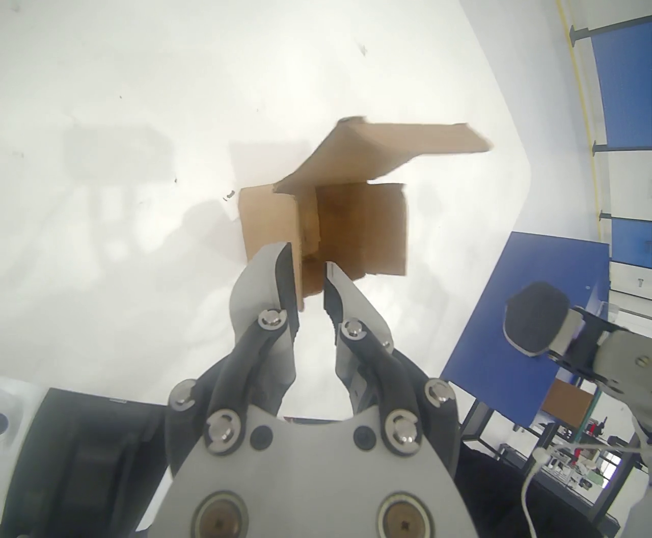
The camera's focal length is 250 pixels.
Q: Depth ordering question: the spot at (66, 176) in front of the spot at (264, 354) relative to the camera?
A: Nope
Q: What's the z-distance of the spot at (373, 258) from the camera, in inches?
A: Approx. 8.3 inches
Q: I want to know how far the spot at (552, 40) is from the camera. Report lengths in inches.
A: Approx. 66.0 inches
